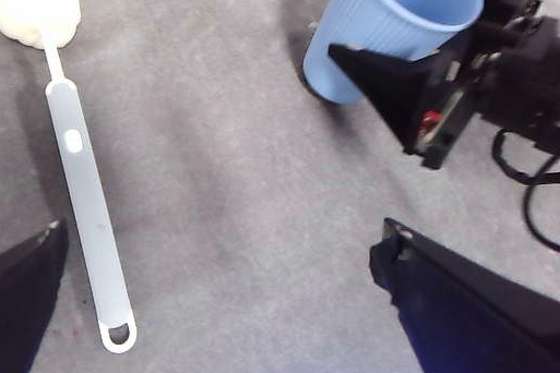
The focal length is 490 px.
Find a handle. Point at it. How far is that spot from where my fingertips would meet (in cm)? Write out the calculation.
Where the fingertips would meet: at (223, 237), depth ≈ 13.3 cm
Handle: at (112, 308), depth ≈ 28.0 cm
Ahead = object depth - fingertip depth = 28.0 - 13.3 = 14.7 cm
Right of the fingertips ≈ -6.2 cm
Down from the fingertips ≈ 7.0 cm
Distance = √(ahead² + right² + down²) = √(14.7² + (-6.2)² + 7.0²) = 17.4 cm
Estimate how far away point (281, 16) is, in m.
0.42
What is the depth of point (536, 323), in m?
0.07
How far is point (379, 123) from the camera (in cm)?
39.5
